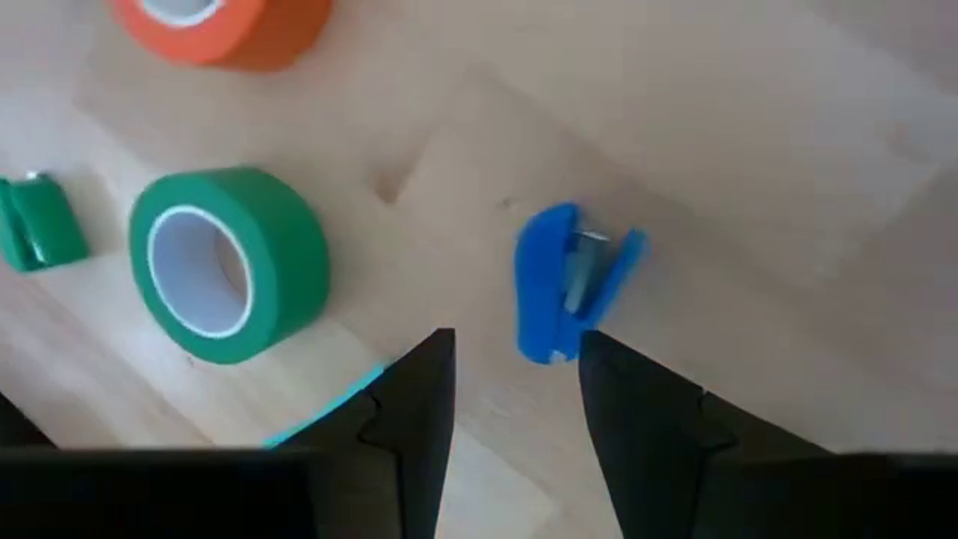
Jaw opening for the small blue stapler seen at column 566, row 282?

26 millimeters

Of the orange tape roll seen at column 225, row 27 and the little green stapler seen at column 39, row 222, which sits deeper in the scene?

the little green stapler

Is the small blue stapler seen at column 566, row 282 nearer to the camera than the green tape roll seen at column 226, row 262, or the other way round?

the small blue stapler

